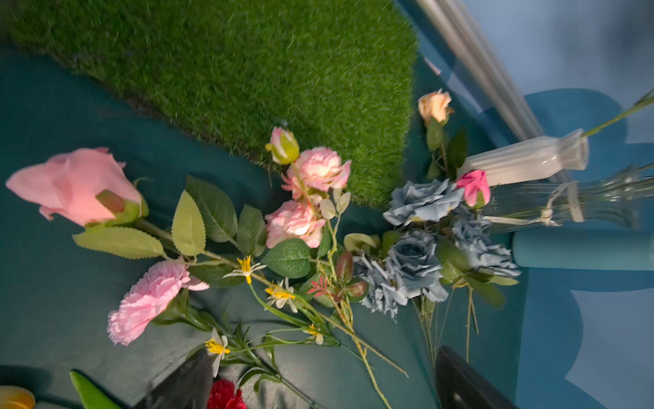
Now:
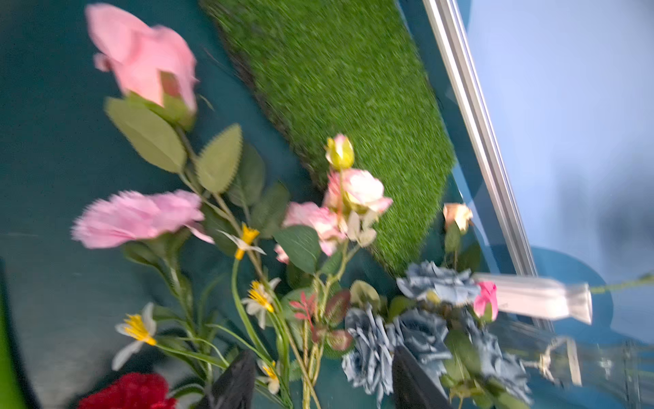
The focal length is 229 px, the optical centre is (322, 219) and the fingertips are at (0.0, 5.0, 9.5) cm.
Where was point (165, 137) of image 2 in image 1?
[136, 238]
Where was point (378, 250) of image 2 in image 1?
[358, 195]
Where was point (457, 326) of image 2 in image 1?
[447, 232]
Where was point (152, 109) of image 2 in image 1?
[111, 224]
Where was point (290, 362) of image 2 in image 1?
[327, 318]
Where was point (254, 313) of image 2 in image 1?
[283, 305]
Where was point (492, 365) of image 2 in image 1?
[478, 260]
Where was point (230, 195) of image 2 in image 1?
[213, 236]
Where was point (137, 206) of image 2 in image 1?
[140, 303]
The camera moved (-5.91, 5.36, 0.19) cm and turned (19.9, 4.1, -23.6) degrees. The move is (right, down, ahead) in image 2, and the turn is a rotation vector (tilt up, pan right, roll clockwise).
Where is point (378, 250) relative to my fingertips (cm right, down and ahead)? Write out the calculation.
Match in image 1: (358, 195)
Lens distortion: small
Corrected for the turn = (358, 195) rotated by (-19.9, -4.1, 23.6) degrees = (333, 287)
Parallax in x = 333 - 378 = -45 px
Pixels from centre = 333 - 322 = 11 px
Depth = (focal length · move right - pixels from centre · move ahead) / parallax = (229 · (-5.91) - 11 · 0.19) / (-45) = (-1353.39 - 2.09) / (-45) = -1355.48 / (-45) = 30.1 cm
Right of the camera ≈ 7.3 cm
Down from the camera ≈ 3.7 cm
From the fingertips = (right, down, depth) - fingertips = (7.3, 3.7, 30.1) - (0.0, 5.0, 9.5) = (7.3, -1.3, 20.6) cm
Between the fingers? no
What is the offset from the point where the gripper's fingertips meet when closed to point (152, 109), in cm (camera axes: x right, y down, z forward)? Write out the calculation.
Match in image 1: (111, 224)
Lens distortion: small, but non-square pixels can throw off triangulation
Depth by eye ≈ 14.7 cm
Right of the camera ≈ -10.9 cm
Down from the camera ≈ -6.7 cm
From the fingertips = (right, down, depth) - fingertips = (-10.9, -6.7, 14.7) - (0.0, 5.0, 9.5) = (-10.9, -11.7, 5.2) cm
Between the fingers? no
